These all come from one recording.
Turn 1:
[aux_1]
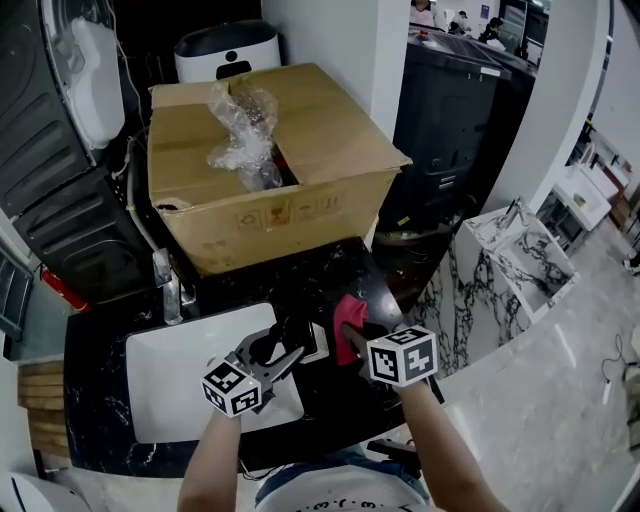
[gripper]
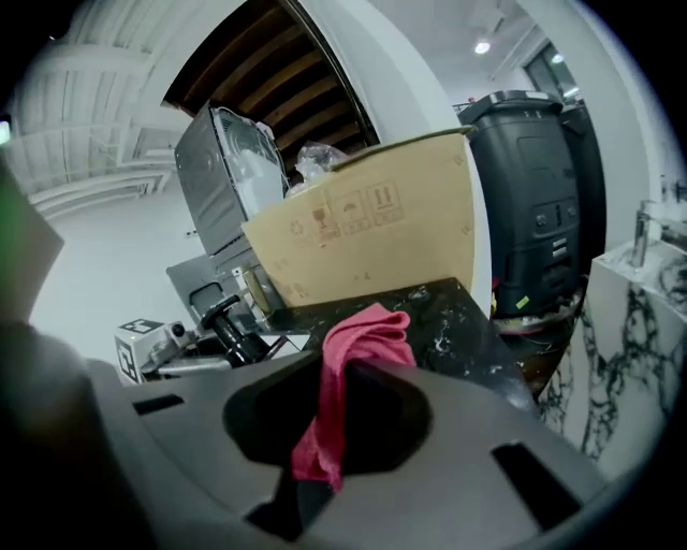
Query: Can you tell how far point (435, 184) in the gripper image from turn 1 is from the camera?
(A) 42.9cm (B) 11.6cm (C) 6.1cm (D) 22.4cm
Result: D
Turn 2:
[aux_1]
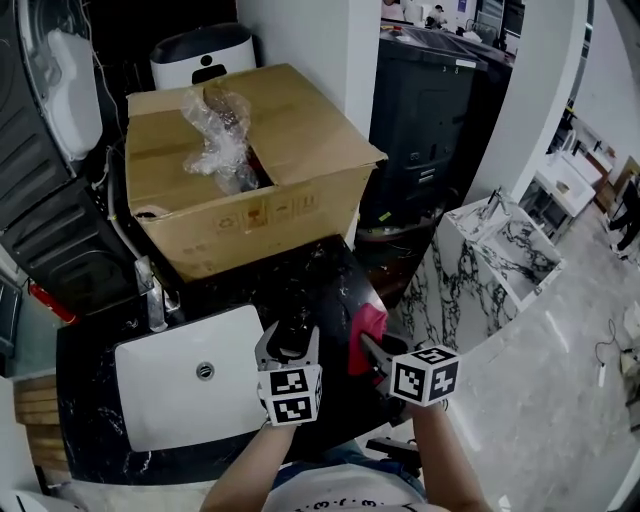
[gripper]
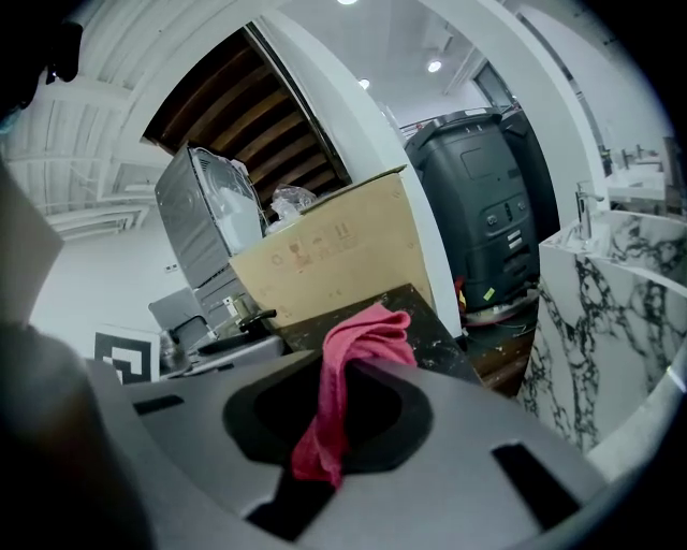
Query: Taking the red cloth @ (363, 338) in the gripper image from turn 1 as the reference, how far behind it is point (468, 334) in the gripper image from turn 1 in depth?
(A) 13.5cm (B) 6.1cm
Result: B
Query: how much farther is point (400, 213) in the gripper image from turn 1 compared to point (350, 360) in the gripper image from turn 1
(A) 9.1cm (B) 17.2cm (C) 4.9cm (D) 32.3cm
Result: B
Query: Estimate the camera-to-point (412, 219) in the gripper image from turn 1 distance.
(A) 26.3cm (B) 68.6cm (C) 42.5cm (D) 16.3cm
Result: A
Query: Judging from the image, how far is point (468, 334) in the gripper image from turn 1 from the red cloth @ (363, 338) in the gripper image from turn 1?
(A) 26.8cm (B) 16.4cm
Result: B
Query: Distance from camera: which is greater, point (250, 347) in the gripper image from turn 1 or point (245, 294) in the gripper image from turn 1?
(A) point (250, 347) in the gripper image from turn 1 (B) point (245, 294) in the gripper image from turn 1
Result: B
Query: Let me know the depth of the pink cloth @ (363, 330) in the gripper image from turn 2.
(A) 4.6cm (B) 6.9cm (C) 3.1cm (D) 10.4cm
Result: D
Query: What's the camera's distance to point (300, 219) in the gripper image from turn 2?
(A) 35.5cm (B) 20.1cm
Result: A
